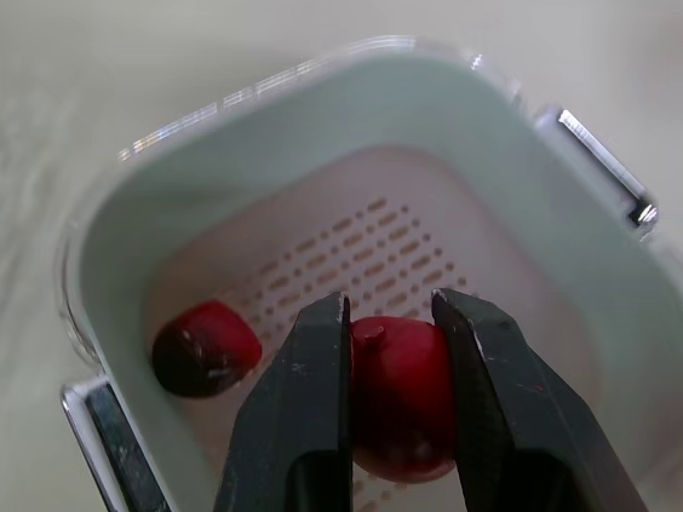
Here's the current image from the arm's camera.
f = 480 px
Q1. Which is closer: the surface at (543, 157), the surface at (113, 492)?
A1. The surface at (113, 492)

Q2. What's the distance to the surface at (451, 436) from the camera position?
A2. Approx. 3.1 inches

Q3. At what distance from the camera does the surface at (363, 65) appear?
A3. Approx. 5.8 inches

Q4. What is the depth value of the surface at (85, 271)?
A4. Approx. 5.1 inches

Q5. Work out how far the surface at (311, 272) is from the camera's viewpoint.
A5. Approx. 7.5 inches

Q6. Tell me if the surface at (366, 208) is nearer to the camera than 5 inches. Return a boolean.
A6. False

